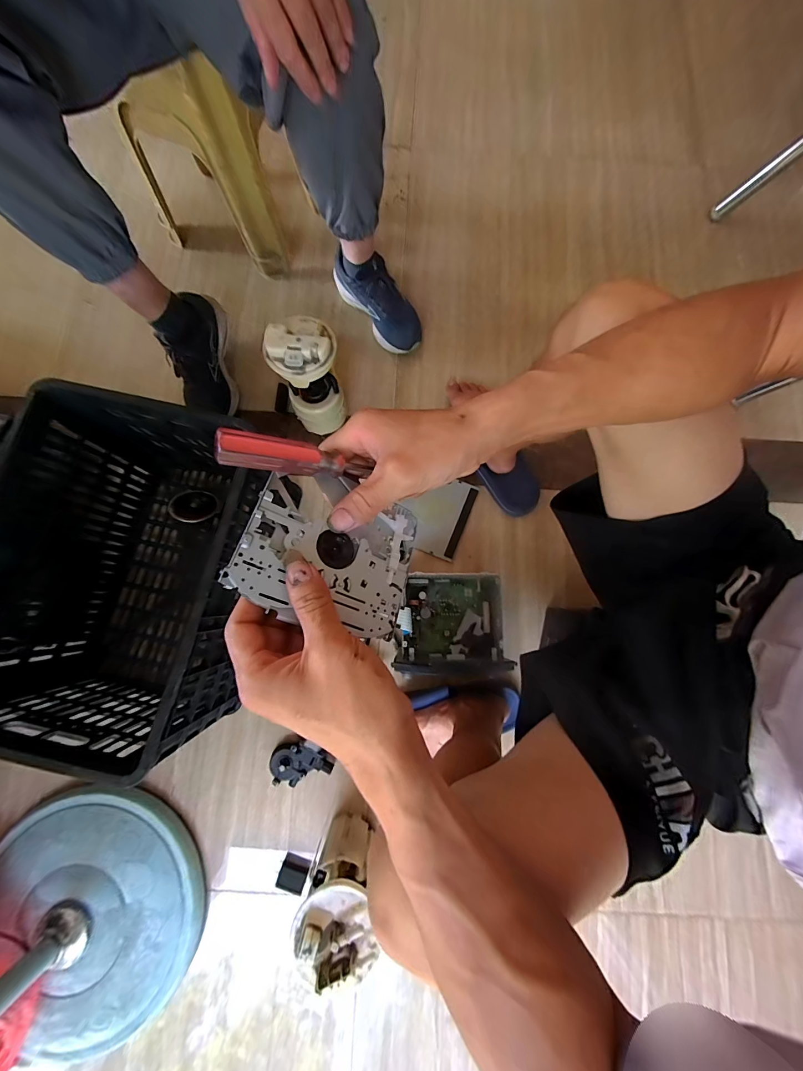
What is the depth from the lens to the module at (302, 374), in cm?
69.9
